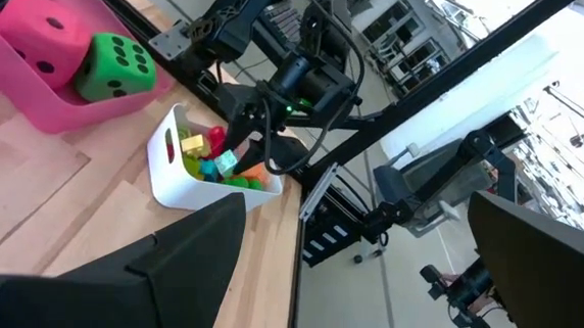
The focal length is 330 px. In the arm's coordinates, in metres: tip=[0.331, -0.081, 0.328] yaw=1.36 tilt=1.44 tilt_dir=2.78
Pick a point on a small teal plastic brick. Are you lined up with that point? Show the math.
Small teal plastic brick: pixel (226, 160)
Where the gripper would land if it went straight down: below the image
Error right in the image ≈ 0.046 m
Error up in the image ≈ 0.343 m
Image right, in the arm's axes = (cos(yaw), sin(yaw)) = (cos(1.36), sin(1.36)) = (0.209, 0.978)
Image up, in the arm's axes = (-sin(yaw), cos(yaw)) = (-0.978, 0.209)
Move = error right × image right + error up × image up = 0.046 × (0.209, 0.978) + 0.343 × (-0.978, 0.209) = (-0.326, 0.117) m
Target = tip + move = (0.331, -0.081) + (-0.326, 0.117) = (0.005, 0.036) m
Length of the move = √((-0.326)² + 0.117²) = 0.346 m
Lined up (within 0.02 m)? 0.346 ≥ 0.02, so no
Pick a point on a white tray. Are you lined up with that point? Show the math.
White tray: pixel (185, 193)
Where the gripper would land if it went straight down: below the image
Error right in the image ≈ 0.023 m
Error up in the image ≈ 0.265 m
Image right, in the arm's axes = (cos(yaw), sin(yaw)) = (cos(1.36), sin(1.36)) = (0.209, 0.978)
Image up, in the arm's axes = (-sin(yaw), cos(yaw)) = (-0.978, 0.209)
Move = error right × image right + error up × image up = 0.023 × (0.209, 0.978) + 0.265 × (-0.978, 0.209) = (-0.254, 0.078) m
Target = tip + move = (0.331, -0.081) + (-0.254, 0.078) = (0.077, -0.003) m
Length of the move = √((-0.254)² + 0.078²) = 0.266 m
Lined up (within 0.02 m)? 0.266 ≥ 0.02, so no
